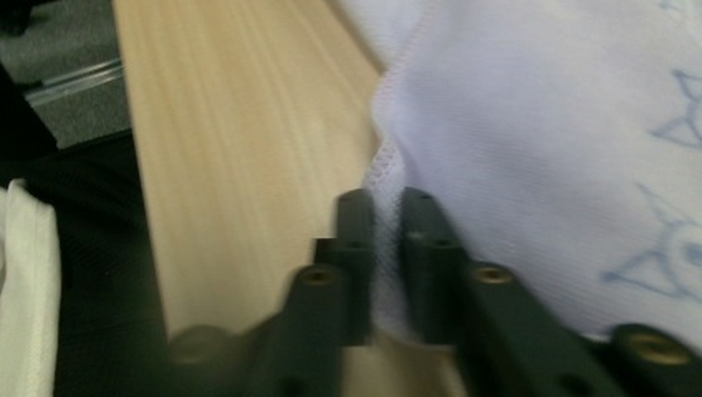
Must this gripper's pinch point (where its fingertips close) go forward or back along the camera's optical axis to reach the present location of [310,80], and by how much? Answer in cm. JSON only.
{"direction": "forward", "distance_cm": 4.1}

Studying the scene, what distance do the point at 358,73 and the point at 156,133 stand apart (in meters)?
0.085

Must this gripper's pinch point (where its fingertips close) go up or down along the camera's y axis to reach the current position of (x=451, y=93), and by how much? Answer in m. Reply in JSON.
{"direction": "up", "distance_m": 0.041}

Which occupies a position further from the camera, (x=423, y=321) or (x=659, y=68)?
(x=659, y=68)

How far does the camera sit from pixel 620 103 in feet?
0.366

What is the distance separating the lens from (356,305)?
7.5 centimetres

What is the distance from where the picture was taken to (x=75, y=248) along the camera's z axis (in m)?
0.186

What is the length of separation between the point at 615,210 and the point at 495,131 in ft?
0.123

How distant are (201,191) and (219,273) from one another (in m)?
0.032

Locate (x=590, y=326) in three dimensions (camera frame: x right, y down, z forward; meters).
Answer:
(0.056, 0.030, 0.084)

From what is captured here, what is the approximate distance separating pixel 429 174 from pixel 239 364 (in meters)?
0.072

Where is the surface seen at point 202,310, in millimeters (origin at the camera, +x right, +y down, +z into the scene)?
(-45, 35, 110)

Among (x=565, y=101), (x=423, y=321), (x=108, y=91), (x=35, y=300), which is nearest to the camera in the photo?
(x=423, y=321)

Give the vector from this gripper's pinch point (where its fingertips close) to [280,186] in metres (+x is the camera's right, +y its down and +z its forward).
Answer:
(-0.034, -0.011, 0.016)

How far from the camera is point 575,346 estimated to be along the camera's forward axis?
51 millimetres

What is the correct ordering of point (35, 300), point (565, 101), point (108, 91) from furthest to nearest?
1. point (108, 91)
2. point (35, 300)
3. point (565, 101)

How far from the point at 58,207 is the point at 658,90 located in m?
0.278

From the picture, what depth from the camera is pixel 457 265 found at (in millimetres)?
73

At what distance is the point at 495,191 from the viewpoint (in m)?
0.099

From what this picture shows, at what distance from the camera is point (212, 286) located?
11.2cm

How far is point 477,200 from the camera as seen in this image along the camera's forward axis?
3.89 inches

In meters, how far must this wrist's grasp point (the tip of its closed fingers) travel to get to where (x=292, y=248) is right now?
0.030

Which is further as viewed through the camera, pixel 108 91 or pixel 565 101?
pixel 108 91

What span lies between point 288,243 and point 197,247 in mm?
30

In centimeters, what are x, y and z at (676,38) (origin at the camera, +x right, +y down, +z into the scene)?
(11.2, -5.5, 12.3)

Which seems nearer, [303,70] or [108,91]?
[303,70]

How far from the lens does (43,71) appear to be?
1154 mm
